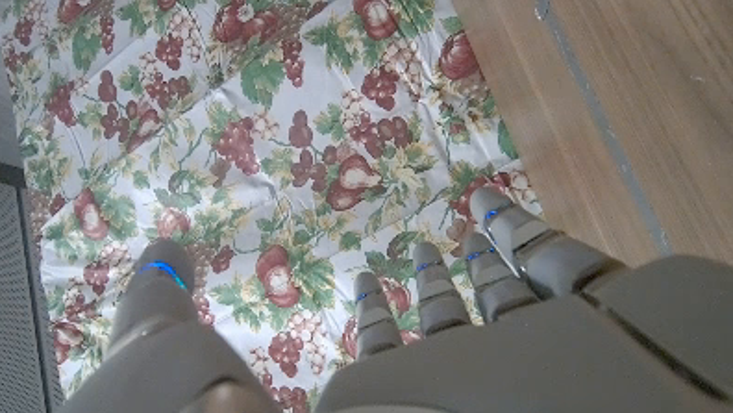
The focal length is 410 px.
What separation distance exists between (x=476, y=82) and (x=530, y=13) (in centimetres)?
26.1

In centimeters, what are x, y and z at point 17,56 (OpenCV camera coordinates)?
(-76.1, -29.8, 86.6)

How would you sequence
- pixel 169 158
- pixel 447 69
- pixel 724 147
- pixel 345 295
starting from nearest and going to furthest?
pixel 724 147, pixel 345 295, pixel 447 69, pixel 169 158

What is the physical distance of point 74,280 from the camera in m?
0.73

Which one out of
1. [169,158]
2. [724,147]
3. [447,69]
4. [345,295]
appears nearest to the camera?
[724,147]

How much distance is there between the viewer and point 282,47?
688 millimetres

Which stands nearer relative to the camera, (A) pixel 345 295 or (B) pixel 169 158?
(A) pixel 345 295

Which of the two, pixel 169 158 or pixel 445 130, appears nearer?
pixel 445 130

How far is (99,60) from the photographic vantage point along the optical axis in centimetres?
79.7

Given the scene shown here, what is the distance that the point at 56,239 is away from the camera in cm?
74.1

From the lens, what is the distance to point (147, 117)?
0.76 metres

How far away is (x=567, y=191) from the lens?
429mm

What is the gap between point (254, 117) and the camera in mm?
696

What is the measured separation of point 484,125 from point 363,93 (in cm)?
18.9

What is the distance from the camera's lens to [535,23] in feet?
1.18

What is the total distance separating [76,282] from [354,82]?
0.62 metres

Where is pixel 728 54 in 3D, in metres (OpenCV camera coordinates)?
(0.141, -0.054, 0.178)

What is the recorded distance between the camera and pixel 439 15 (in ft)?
2.12

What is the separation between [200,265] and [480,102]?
0.49 meters

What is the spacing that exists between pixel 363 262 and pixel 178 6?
57.1 cm

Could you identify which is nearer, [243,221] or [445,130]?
[445,130]

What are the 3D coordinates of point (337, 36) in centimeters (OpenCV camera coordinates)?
(-4.9, -24.7, 67.5)

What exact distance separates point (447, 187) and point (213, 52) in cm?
48.2
